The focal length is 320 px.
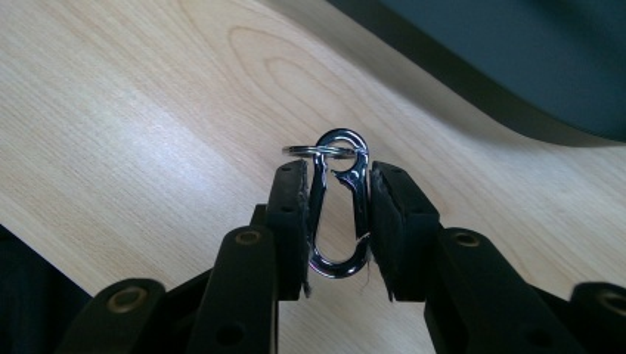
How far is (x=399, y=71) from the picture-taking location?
0.140 m

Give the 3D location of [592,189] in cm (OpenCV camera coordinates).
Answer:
(12.1, 0.6, 13.7)

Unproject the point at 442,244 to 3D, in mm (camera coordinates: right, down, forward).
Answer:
(29, 15, 71)

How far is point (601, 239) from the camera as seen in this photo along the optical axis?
13.8 cm

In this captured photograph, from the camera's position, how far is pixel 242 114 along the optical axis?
14.4 cm

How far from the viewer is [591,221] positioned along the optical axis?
5.43 inches

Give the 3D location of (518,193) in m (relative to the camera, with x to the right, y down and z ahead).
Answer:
(0.090, 0.008, 0.139)

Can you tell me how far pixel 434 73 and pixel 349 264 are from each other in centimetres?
9.0

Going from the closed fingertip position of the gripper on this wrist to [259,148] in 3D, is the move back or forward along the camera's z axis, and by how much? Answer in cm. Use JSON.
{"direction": "forward", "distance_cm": 3.2}

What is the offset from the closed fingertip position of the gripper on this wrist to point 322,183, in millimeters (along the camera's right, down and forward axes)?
(-6, -5, -20)

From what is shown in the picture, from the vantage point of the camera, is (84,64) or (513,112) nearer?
(513,112)

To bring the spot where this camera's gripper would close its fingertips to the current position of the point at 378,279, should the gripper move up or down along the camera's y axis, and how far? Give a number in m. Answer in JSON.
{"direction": "down", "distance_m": 0.040}

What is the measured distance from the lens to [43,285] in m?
0.156

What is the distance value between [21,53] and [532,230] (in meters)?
0.246

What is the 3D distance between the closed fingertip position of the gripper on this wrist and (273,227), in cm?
4.1

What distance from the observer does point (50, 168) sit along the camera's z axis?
0.151m

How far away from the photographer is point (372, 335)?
146mm

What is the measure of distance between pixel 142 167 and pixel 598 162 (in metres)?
0.202

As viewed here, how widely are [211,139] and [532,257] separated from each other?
0.498ft

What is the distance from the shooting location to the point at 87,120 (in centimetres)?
14.9

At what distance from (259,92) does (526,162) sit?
12.1 cm

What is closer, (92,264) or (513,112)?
(513,112)

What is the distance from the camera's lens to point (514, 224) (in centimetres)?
14.0
